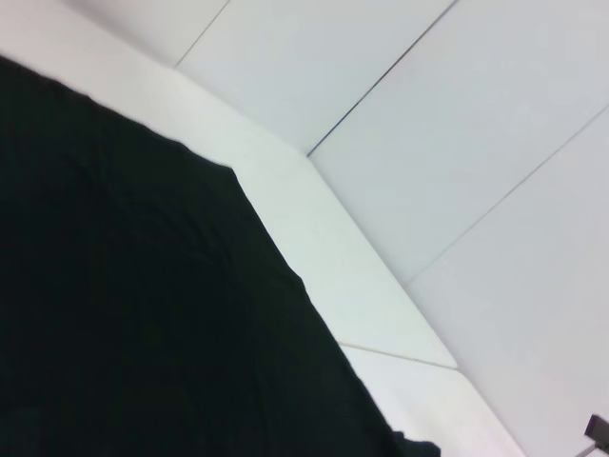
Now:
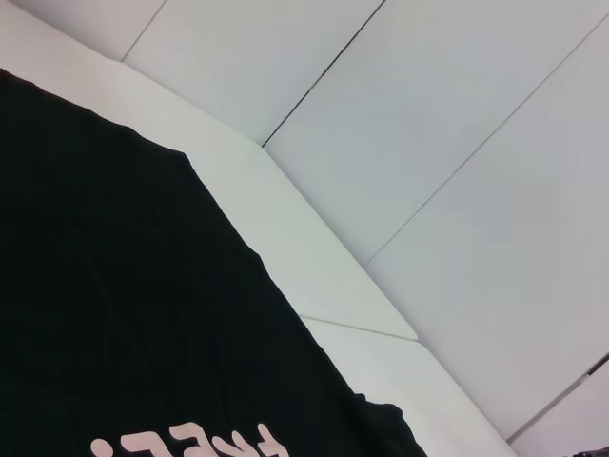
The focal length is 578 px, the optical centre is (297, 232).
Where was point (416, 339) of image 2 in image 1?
[455, 367]
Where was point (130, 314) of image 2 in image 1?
[175, 348]
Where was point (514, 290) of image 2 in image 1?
[561, 325]
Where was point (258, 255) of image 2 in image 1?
[300, 278]
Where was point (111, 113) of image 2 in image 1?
[163, 124]
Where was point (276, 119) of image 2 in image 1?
[322, 129]
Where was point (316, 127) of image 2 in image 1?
[362, 140]
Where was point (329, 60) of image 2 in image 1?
[380, 72]
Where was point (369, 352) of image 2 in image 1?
[408, 383]
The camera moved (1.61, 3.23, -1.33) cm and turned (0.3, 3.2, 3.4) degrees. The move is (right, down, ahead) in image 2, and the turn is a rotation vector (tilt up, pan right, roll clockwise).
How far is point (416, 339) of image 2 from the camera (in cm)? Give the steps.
In image 1: (455, 367)
Lens distortion: small
Without the rotation = (455, 367) rotated by (-0.3, -3.2, -3.4) degrees = (429, 360)
Parallax in y = 360 - 339 = 21 px
Pixels from centre = 360 - 232 = 128 px
Depth = (focal length × move down - pixels from centre × move ahead) / parallax = (578 × 3.23 - 128 × (-1.33)) / 21 = (1866.94 - (-170.24)) / 21 = 2037.18 / 21 = 97.0 cm
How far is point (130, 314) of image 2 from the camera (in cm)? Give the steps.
In image 1: (175, 348)
Lens distortion: small
Without the rotation = (175, 348) rotated by (-0.3, -3.2, -3.4) degrees = (148, 361)
Parallax in y = 361 - 314 = 47 px
Pixels from centre = 361 - 232 = 129 px
Depth = (focal length × move down - pixels from centre × move ahead) / parallax = (578 × 3.23 - 129 × (-1.33)) / 47 = (1866.94 - (-171.57)) / 47 = 2038.51 / 47 = 43.4 cm
